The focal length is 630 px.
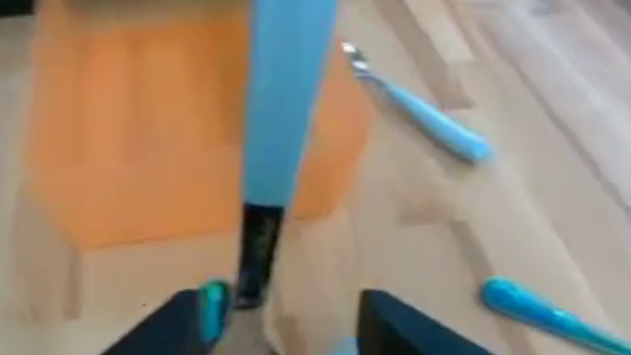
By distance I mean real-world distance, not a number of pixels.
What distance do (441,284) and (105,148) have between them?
9.01 inches

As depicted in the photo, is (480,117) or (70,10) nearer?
(480,117)

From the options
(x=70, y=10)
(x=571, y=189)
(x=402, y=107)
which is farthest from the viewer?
(x=70, y=10)

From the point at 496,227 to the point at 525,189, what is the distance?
0.128ft

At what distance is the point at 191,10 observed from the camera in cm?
52.3

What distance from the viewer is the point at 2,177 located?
0.389m

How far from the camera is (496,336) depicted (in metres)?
0.320

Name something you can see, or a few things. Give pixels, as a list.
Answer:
- handle [292,47]

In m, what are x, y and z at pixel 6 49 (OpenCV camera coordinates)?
(-0.251, -0.105, 0.497)

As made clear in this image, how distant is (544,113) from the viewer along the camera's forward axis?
45.0 cm

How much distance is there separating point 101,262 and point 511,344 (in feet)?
0.716

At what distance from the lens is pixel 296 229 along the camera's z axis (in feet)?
1.200

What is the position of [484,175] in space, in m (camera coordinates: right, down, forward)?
(0.102, 0.000, 0.403)

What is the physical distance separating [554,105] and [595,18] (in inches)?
5.04

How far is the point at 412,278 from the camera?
0.344m

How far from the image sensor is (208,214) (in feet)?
1.142

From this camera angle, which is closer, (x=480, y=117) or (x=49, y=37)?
(x=49, y=37)

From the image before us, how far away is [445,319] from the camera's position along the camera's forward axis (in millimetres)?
325
